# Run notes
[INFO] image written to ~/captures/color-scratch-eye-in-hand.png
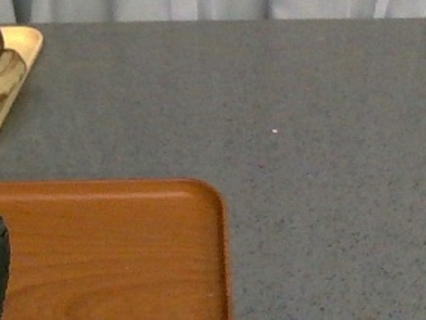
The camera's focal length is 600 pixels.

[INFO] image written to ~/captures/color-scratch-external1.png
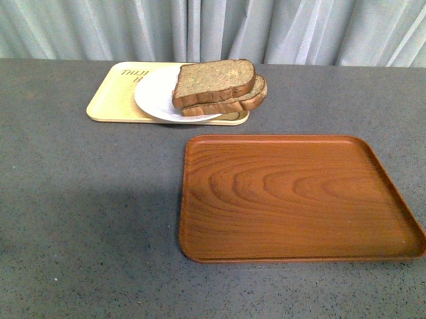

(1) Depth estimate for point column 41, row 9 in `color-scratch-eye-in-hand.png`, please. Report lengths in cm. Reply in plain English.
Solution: The distance between the camera and point column 41, row 9 in `color-scratch-eye-in-hand.png` comes out to 67.7 cm.
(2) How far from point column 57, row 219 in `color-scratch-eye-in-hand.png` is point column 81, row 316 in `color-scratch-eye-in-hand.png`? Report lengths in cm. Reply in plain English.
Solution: The segment joining point column 81, row 316 in `color-scratch-eye-in-hand.png` and point column 57, row 219 in `color-scratch-eye-in-hand.png` has a length of 8.9 cm.
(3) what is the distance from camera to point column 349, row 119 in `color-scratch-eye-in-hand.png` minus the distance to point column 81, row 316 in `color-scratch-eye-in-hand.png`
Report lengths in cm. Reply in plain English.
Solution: The extra depth of point column 349, row 119 in `color-scratch-eye-in-hand.png` over point column 81, row 316 in `color-scratch-eye-in-hand.png` is 16.2 cm.
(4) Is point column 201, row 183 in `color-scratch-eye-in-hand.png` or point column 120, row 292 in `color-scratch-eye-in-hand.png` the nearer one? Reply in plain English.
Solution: Checking point column 201, row 183 in `color-scratch-eye-in-hand.png` against point column 120, row 292 in `color-scratch-eye-in-hand.png`, the one with less depth is point column 120, row 292 in `color-scratch-eye-in-hand.png`.
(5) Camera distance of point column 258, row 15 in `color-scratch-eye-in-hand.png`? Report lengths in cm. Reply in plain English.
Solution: The picture puts point column 258, row 15 in `color-scratch-eye-in-hand.png` at a depth of 69.2 cm.
